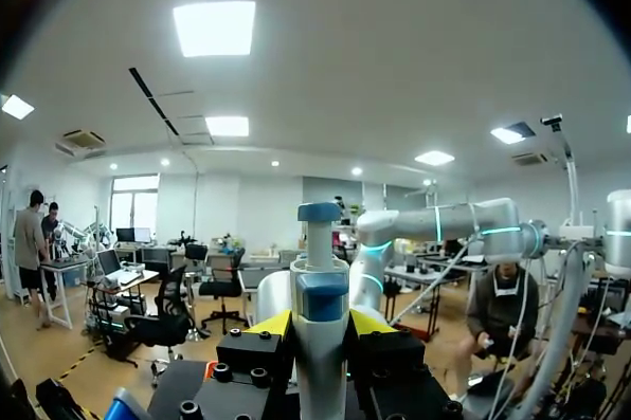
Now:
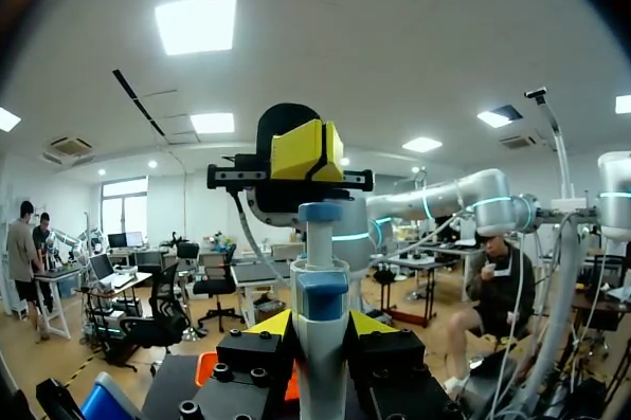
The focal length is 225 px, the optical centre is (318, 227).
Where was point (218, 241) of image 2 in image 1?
[226, 243]
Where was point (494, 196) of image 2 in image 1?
[505, 225]
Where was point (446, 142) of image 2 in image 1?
[458, 156]
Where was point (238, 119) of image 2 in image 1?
[253, 123]
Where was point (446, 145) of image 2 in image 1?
[458, 159]
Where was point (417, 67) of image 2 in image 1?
[434, 81]
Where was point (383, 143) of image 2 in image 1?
[395, 155]
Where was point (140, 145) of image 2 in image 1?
[153, 143]
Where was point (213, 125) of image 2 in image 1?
[227, 128]
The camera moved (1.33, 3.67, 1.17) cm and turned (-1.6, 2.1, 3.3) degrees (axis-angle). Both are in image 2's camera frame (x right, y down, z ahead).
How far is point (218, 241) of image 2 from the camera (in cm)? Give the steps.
Match in image 1: (226, 243)
Lens distortion: too large to triangulate
Depth ≈ 374.1 cm
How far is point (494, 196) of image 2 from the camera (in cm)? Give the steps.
Match in image 1: (505, 225)
Lens distortion: too large to triangulate
Depth ≈ 45.2 cm
